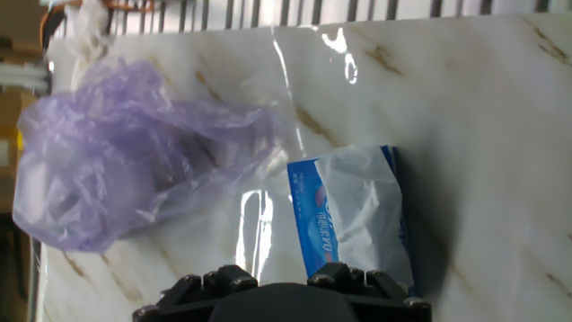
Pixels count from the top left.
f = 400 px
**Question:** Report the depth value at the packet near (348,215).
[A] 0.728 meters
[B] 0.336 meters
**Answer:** [B] 0.336 meters

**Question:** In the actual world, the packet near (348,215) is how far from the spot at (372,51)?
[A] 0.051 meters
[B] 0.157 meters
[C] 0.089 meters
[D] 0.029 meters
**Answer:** [B] 0.157 meters

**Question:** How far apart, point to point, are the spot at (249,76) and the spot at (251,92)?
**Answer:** 0.019 meters

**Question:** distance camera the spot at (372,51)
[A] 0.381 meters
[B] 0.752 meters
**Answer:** [A] 0.381 meters

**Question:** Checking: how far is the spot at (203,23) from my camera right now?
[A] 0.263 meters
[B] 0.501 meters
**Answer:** [B] 0.501 meters

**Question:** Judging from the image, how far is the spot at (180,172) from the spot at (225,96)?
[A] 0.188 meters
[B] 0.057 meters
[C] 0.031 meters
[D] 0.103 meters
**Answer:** [D] 0.103 meters

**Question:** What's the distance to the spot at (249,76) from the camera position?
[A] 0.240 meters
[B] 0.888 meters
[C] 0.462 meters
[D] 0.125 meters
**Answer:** [C] 0.462 meters

